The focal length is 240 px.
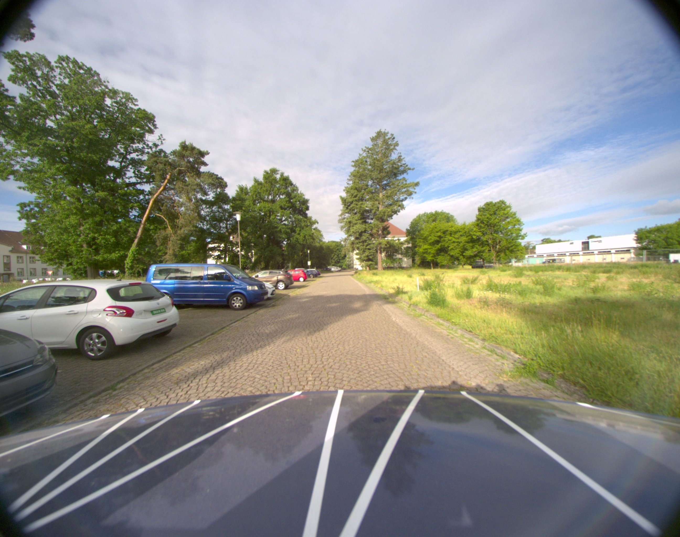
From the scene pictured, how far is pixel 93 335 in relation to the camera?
432 cm

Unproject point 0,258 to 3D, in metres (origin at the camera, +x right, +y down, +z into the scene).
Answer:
(-97.56, -3.76, 68.27)

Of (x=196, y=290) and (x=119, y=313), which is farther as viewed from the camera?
(x=196, y=290)

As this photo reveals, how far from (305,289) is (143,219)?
32.8m

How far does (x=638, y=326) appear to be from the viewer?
550 centimetres

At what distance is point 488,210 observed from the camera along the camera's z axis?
38626 millimetres

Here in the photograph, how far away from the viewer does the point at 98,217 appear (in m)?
29.0

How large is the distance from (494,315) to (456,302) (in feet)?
7.51

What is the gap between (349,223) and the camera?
1966 inches

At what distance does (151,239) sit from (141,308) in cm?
4255

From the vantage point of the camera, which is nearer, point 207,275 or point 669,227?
point 207,275

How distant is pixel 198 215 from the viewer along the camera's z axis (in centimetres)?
3365

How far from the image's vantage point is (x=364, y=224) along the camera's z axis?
169 feet

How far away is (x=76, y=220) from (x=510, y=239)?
5749 cm

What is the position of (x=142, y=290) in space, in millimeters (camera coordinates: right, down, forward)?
(-4556, 447, 5481)

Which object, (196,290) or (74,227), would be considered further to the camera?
(74,227)

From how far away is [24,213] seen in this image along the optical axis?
146ft

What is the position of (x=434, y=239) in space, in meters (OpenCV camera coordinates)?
(20.44, -7.02, 52.62)

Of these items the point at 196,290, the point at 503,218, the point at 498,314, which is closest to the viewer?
the point at 498,314

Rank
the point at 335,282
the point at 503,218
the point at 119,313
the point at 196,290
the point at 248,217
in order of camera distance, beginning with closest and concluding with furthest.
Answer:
the point at 119,313, the point at 196,290, the point at 335,282, the point at 503,218, the point at 248,217

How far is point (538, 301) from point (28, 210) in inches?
2971

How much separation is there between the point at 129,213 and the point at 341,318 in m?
38.8

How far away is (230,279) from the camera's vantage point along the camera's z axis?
964 cm
